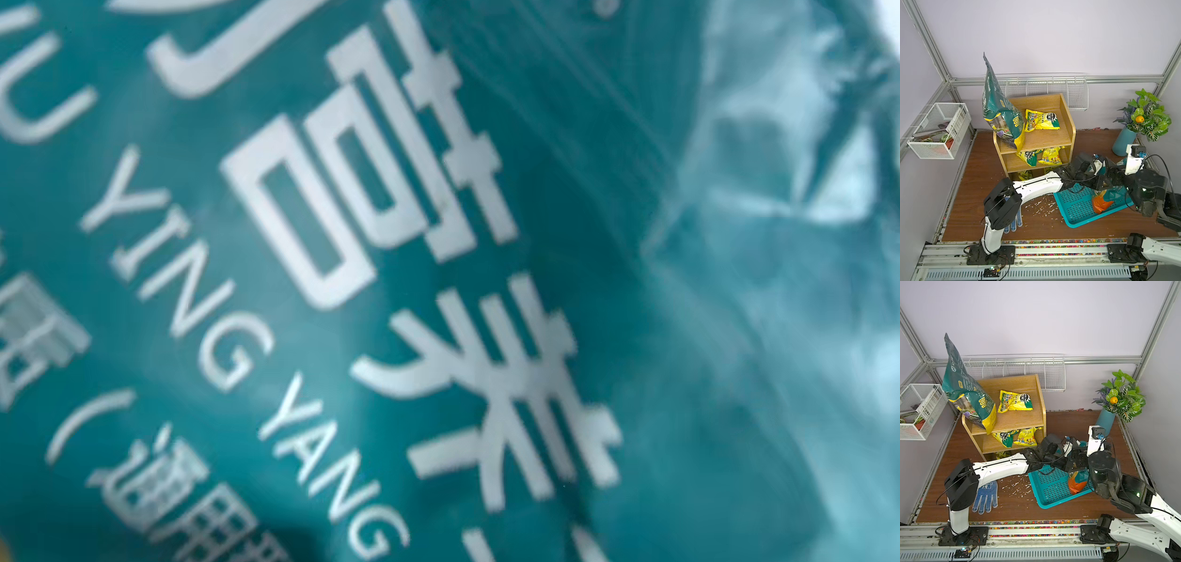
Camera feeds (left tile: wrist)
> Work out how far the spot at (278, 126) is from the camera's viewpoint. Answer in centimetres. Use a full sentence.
Relative to the camera, the spot at (278, 126) sits at a depth of 7.4 cm.
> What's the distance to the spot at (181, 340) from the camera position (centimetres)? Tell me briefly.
The spot at (181, 340) sits 7.9 cm from the camera.
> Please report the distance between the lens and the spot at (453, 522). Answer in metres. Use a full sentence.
In camera coordinates, the spot at (453, 522) has a depth of 0.099 m.
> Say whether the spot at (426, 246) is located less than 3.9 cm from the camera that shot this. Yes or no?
no
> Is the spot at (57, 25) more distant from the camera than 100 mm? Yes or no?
no
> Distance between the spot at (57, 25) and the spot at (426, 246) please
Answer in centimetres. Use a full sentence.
The direct distance between the spot at (57, 25) and the spot at (426, 246) works out to 5.2 cm.
